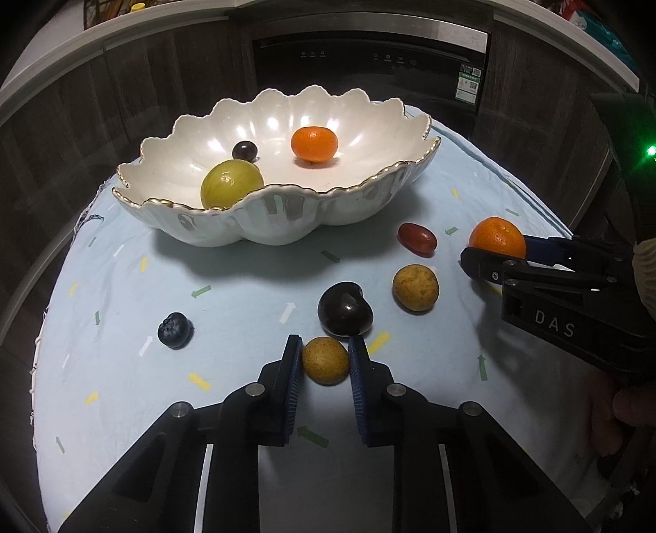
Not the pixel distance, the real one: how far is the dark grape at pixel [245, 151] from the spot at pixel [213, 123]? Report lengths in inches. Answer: Approximately 3.2 inches.
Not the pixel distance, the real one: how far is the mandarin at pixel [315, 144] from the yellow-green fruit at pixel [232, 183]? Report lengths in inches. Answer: Approximately 3.9 inches.
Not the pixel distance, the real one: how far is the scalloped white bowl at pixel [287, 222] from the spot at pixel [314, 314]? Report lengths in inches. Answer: Approximately 2.2 inches.
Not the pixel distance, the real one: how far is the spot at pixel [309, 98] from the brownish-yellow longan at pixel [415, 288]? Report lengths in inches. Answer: Approximately 11.1 inches.
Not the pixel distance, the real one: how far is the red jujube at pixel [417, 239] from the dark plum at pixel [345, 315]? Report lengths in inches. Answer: Approximately 3.2 inches.
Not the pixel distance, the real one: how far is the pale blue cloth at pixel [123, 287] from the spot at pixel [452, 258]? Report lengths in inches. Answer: Approximately 10.0 inches.
